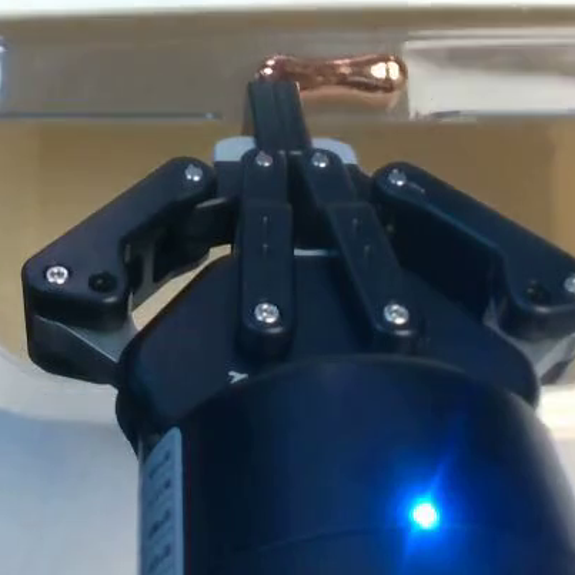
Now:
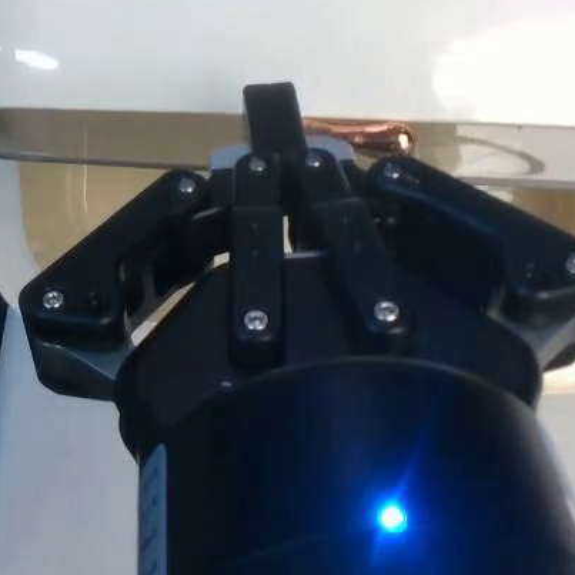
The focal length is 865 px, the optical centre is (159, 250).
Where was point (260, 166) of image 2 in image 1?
moved
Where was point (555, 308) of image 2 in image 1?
moved
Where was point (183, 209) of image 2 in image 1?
moved
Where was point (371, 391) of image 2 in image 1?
moved
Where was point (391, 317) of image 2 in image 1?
moved
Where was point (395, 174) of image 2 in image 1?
moved
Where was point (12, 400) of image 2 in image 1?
out of view
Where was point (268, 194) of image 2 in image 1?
moved
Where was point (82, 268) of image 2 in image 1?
moved
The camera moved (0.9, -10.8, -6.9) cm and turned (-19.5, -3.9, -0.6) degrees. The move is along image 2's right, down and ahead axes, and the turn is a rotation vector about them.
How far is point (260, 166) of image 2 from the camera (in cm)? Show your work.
Same point in image 1: it moved, so can't triangulate
Estimated depth ≈ 18.5 cm
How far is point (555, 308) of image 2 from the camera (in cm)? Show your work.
Same point in image 1: it moved, so can't triangulate
Estimated depth ≈ 15.5 cm
